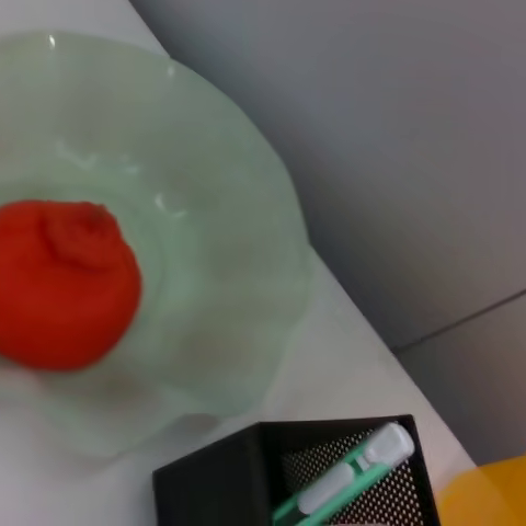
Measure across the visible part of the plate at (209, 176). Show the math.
True size ≈ 19.9 cm
Edges: (10, 399), (164, 56)
Apparent size = √((164 − 10)² + (399 − 56)²) = 376 px
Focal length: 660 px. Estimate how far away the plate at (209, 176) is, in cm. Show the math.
Depth = focal length × true size ÷ apparent size = 660 × 19.9 ÷ 376 = 34.9 cm
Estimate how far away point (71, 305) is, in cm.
29.2
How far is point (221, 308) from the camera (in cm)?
36.6
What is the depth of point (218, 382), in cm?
32.9
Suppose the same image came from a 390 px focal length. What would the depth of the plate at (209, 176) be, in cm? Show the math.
Depth = focal length × true size ÷ apparent size = 390 × 19.9 ÷ 376 = 20.6 cm
